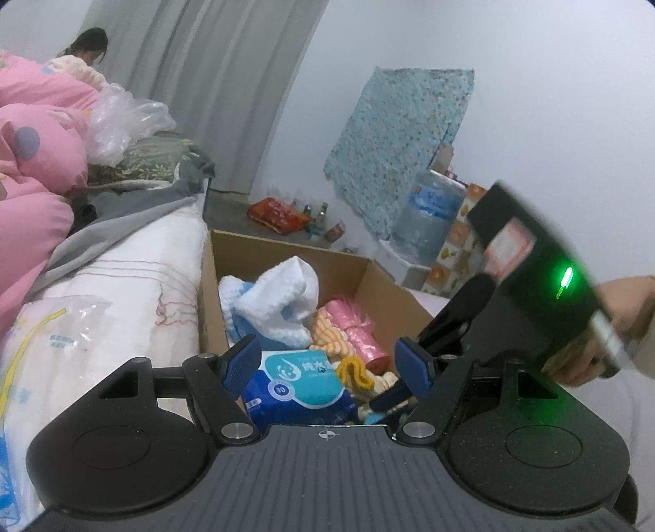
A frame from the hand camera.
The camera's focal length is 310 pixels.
- Euclidean the surface at (340, 224)–the pink bag roll located at (360, 332) (cm): 203
- blue tissue pack position in the image: (303, 385)
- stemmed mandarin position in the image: not in this picture
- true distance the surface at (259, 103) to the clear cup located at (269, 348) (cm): not in the image
- camera-nearest of the surface at (83, 334) and the surface at (389, 105): surface at (83, 334)
- cardboard box in frame: yes
